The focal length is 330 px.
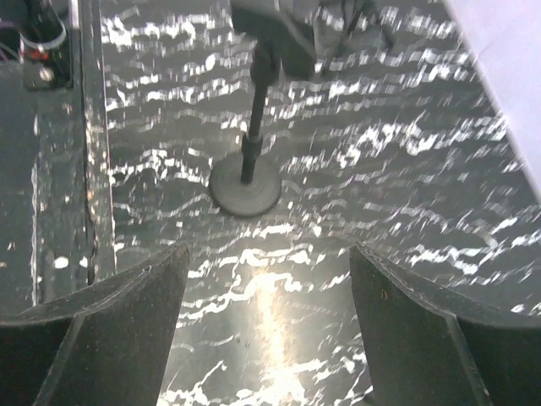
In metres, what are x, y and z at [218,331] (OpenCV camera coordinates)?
(-0.069, 0.166, 0.436)

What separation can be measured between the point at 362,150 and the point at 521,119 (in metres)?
0.310

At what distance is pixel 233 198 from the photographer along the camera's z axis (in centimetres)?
49.4

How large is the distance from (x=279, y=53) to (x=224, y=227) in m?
0.300

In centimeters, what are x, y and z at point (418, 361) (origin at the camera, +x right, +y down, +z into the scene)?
(3.6, 3.8, 8.0)

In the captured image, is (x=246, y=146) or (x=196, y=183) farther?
(x=196, y=183)

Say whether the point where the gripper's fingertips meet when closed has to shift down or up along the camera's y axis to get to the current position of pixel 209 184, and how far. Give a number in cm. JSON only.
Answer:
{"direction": "up", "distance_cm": 5.2}

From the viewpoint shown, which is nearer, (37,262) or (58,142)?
(37,262)

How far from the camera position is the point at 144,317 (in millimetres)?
96

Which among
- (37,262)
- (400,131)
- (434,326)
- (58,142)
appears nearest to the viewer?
(434,326)

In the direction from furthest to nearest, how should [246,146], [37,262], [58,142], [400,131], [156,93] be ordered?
[400,131]
[156,93]
[58,142]
[37,262]
[246,146]

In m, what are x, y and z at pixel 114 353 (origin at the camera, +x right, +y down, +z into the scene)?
(-0.037, 0.035, 0.078)

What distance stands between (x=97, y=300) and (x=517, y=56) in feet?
2.490

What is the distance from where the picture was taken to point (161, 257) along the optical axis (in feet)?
0.390

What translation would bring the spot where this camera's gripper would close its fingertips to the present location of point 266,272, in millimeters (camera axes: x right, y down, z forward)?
(-5, 74, 321)

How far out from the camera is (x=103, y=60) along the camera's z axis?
548 mm

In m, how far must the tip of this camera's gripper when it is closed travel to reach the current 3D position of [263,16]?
0.160

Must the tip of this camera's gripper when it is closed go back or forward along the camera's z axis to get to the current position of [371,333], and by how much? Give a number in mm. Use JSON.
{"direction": "back", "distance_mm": 33}

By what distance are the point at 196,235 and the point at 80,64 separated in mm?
353

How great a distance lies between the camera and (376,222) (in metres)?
0.520

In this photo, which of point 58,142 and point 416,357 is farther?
point 58,142

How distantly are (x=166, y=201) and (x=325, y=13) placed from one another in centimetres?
48.7

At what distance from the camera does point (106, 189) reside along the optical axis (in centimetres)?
48.1

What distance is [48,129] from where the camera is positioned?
49.7cm

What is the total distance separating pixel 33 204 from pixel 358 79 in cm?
56.6

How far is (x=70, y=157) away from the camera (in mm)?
489

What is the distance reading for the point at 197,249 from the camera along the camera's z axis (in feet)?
1.535
